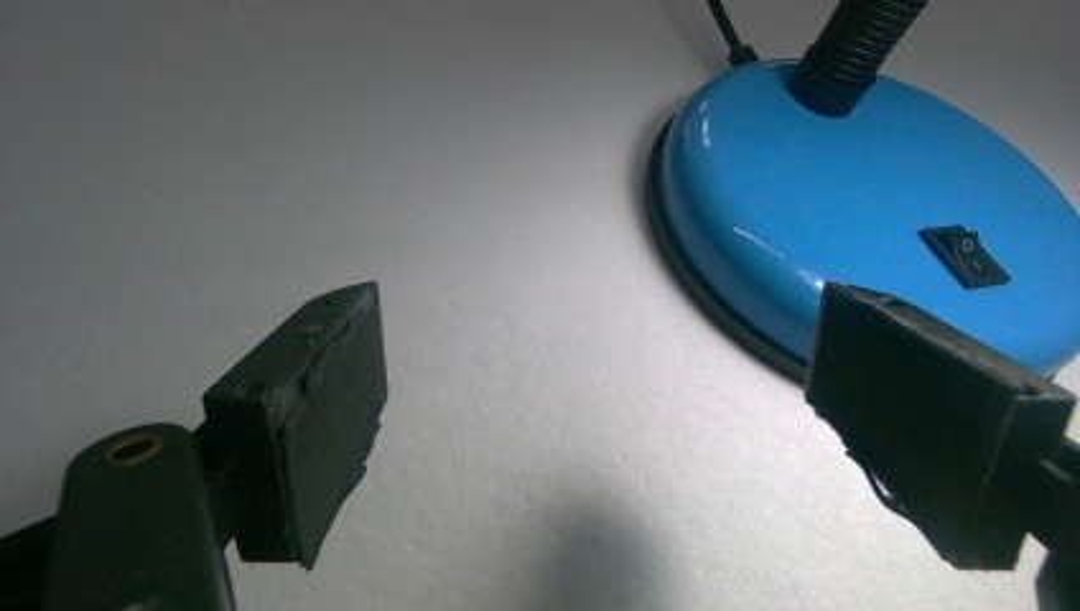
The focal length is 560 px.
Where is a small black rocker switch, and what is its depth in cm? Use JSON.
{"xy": [964, 255], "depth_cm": 15.0}
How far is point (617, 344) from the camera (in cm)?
15.0
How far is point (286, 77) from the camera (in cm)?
19.5
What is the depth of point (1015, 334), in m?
0.141
